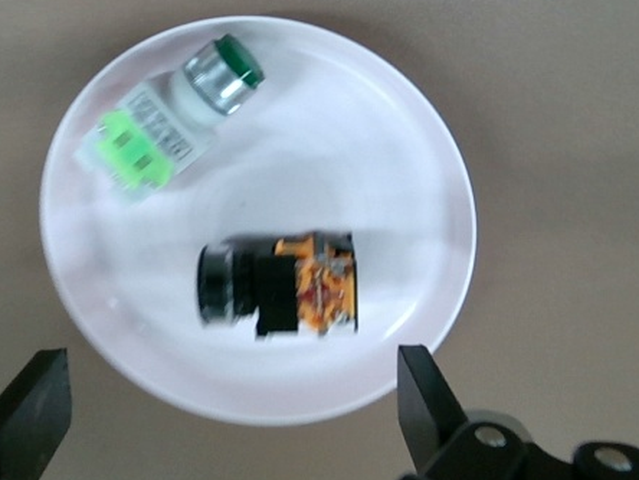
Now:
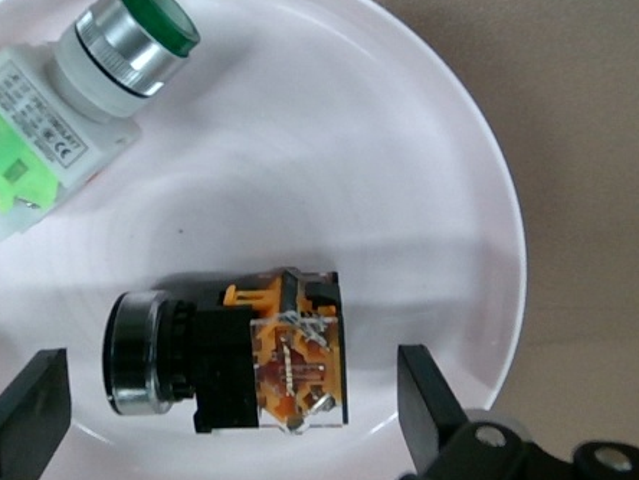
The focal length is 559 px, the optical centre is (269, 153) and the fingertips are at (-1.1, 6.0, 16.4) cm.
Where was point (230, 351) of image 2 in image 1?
[281, 281]
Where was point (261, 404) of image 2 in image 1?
[300, 317]
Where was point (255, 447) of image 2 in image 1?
[295, 348]
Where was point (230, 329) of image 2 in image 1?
[280, 270]
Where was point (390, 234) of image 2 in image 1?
[388, 207]
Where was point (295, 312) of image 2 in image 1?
[324, 257]
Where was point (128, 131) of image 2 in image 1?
[212, 135]
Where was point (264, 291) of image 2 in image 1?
[302, 243]
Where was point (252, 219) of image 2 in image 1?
[293, 196]
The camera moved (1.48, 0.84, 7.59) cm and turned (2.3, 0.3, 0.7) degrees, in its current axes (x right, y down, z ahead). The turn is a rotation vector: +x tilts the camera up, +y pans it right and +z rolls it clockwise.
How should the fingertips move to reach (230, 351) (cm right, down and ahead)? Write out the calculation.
In image 1: (281, 281)
Lens distortion: small
Corrected for the turn = (281, 281) rotated by (-2.3, -0.3, -0.7) degrees = (280, 305)
Shift in x = 280 - 230 = 50 px
Pixels from centre = 280 - 269 = 11 px
Depth = (focal length * move right - pixels from centre * move ahead) / shift = (559 * 1.48 - 11 * 7.59) / 50 = (827.32 - 83.49) / 50 = 743.83 / 50 = 14.9 cm
Right of the camera = (x - centre x) * depth / focal length = (230 - 269) * 14.9 / 559 = -1.0 cm
Down from the camera = (y - centre y) * depth / focal length = (351 - 153) * 14.9 / 559 = 5.3 cm
From the fingertips = (right, down, depth) - fingertips = (-1.0, 5.3, 14.9) - (-1.1, 6.0, 16.4) = (0.1, -0.7, -1.5) cm
Between the fingers? yes
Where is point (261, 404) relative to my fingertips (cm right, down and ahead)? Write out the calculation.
In image 1: (300, 317)
Lens distortion: small
Corrected for the turn = (300, 317) rotated by (-2.3, -0.3, -0.7) degrees = (300, 341)
Shift in y = 341 - 404 = -63 px
Pixels from centre = 341 - 153 = 188 px
Depth = (focal length * move down - pixels from centre * move ahead) / shift = (559 * 0.84 - 188 * 7.59) / (-63) = (469.56 - 1426.92) / (-63) = -957.36 / (-63) = 15.2 cm
Right of the camera = (x - centre x) * depth / focal length = (261 - 269) * 15.2 / 559 = -0.2 cm
Down from the camera = (y - centre y) * depth / focal length = (404 - 153) * 15.2 / 559 = 6.8 cm
From the fingertips = (right, down, depth) - fingertips = (-0.2, 6.8, 15.2) - (-1.1, 6.0, 16.4) = (0.9, 0.8, -1.2) cm
Between the fingers? yes
